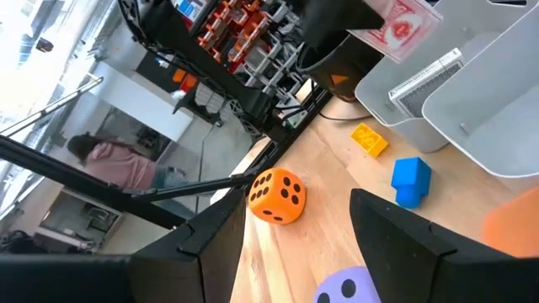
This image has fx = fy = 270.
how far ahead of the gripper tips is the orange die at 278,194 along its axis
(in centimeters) 32 cm.
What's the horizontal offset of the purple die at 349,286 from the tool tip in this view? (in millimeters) 64 mm right.
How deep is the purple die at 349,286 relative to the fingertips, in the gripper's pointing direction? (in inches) 4 in.
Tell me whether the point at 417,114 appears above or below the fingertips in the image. Above.
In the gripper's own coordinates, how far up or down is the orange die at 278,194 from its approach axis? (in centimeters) 18 cm down.
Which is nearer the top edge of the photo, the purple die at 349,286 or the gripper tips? The gripper tips.
